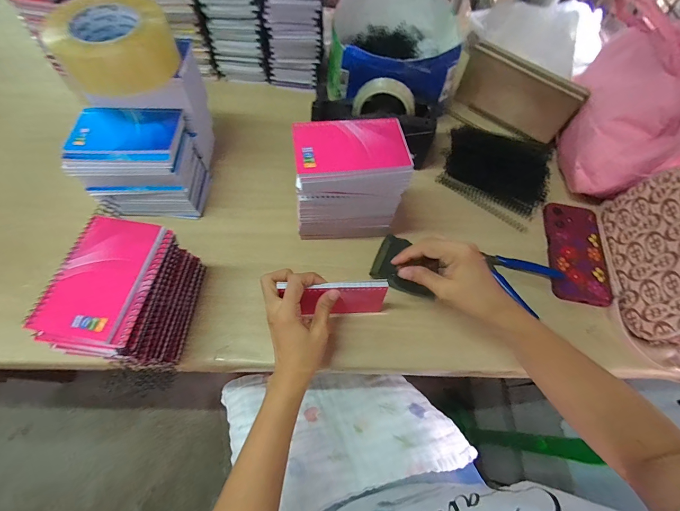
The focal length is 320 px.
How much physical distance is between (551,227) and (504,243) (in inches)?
3.42

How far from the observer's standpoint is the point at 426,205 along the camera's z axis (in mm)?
536

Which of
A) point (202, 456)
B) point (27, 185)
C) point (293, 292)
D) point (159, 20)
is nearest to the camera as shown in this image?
point (293, 292)

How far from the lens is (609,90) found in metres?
0.469

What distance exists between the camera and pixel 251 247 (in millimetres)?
488

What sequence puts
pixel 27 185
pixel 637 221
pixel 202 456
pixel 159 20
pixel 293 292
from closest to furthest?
1. pixel 293 292
2. pixel 159 20
3. pixel 637 221
4. pixel 27 185
5. pixel 202 456

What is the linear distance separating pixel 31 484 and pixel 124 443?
1.034 feet

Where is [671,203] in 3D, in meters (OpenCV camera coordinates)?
(0.430, -0.067, 0.419)

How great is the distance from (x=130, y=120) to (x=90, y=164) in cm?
7.8

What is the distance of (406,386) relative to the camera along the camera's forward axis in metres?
0.584

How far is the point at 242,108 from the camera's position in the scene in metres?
0.632

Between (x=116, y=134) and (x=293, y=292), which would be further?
(x=116, y=134)

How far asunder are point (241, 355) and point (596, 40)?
933mm

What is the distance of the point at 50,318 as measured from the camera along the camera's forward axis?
0.306 metres

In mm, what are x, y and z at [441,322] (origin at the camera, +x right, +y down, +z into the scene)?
(140, 92, 444)

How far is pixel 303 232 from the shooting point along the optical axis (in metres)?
0.467

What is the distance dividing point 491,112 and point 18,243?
83.0 centimetres

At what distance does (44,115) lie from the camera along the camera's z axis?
629 millimetres

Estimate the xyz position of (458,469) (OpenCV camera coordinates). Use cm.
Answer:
(17.9, 32.3, 48.6)

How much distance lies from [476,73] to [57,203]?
2.497 ft

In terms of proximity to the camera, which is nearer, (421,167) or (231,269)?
(231,269)

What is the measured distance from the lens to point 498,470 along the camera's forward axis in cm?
98.7
